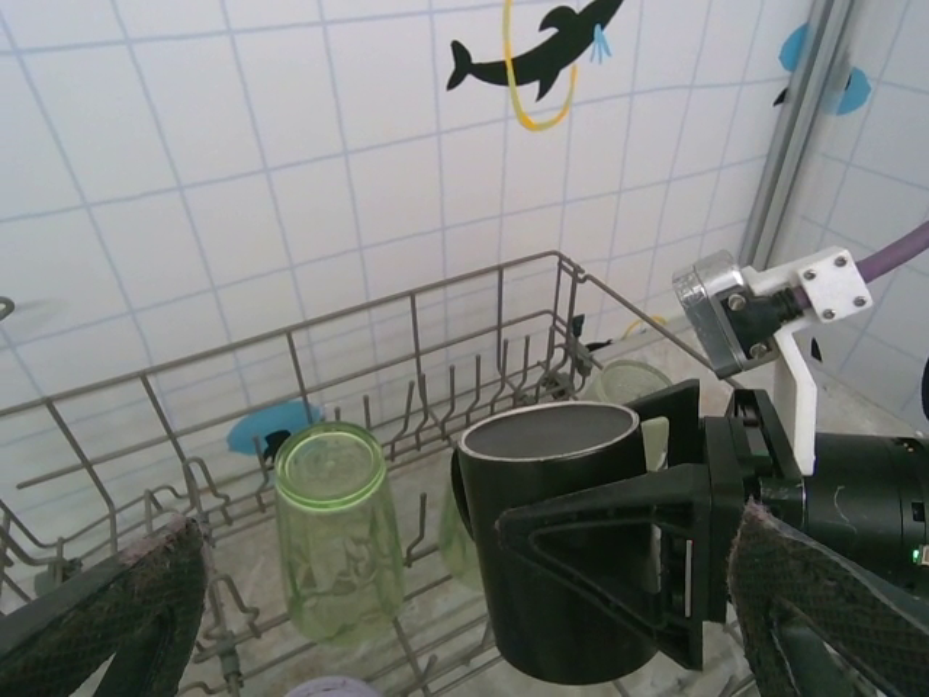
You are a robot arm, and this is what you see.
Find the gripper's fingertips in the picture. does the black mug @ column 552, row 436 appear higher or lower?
Higher.
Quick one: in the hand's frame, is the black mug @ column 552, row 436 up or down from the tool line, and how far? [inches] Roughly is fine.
3 in down.
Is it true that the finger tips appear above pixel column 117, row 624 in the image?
Yes.
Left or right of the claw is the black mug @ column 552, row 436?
Right.
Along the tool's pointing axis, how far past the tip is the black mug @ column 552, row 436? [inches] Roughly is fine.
5 in.
